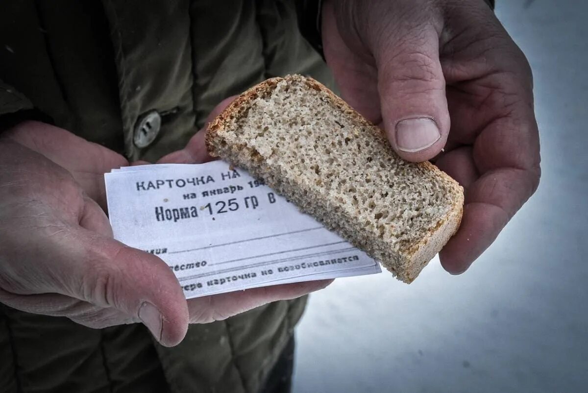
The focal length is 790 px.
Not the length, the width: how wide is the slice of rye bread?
about 50 millimeters
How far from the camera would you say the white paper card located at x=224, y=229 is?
about 354 millimeters
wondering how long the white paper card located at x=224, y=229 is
about 126 millimeters
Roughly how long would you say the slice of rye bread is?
about 117 millimeters
